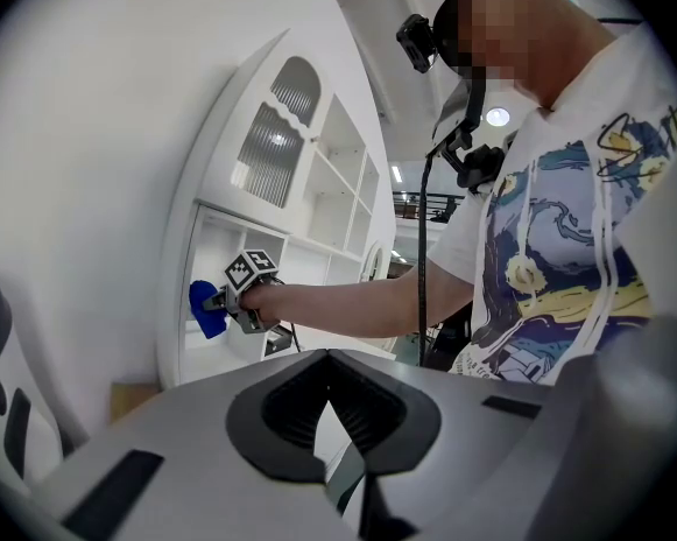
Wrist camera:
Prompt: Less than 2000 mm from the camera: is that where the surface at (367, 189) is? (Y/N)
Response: Y

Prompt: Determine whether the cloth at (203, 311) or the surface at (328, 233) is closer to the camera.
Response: That would be the cloth at (203, 311).

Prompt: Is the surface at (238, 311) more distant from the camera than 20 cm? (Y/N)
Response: Y

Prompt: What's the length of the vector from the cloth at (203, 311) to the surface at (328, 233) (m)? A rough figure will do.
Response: I'd say 0.71 m.

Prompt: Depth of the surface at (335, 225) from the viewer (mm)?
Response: About 914 mm from the camera.

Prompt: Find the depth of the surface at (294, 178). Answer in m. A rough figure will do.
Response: Close to 0.48 m.

